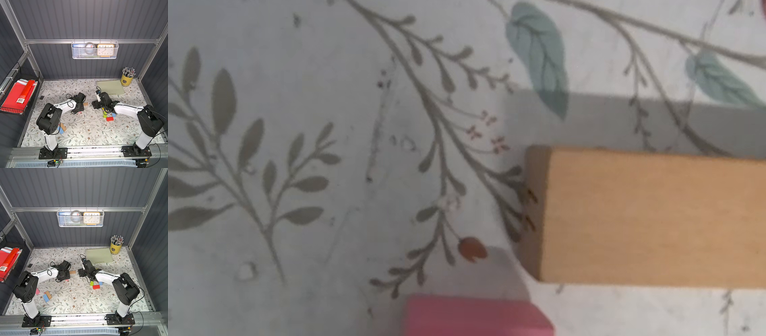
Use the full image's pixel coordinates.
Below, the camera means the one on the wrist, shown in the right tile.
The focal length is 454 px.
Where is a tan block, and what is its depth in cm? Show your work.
Pixel: (717, 220)
Endpoints: (716, 288), (723, 157)
Size in pixels = sqrt((723 - 716)^2 + (288 - 157)^2) = 131 px
Real size: about 2.4 cm
Depth = focal length * real size / size in pixels = 454 * 2.4 / 131 = 8.3 cm
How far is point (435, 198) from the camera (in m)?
0.096
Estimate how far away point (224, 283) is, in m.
0.094
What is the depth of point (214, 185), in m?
0.091
